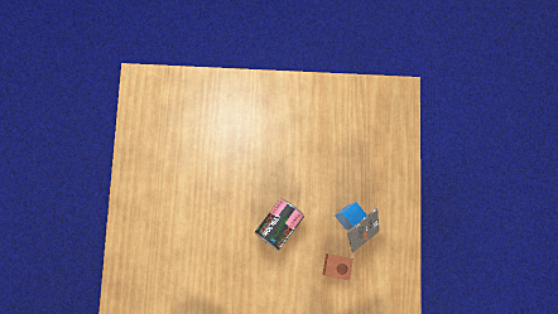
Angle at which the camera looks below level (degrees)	78
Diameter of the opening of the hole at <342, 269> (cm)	2.7
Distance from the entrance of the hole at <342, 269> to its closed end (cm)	1.3
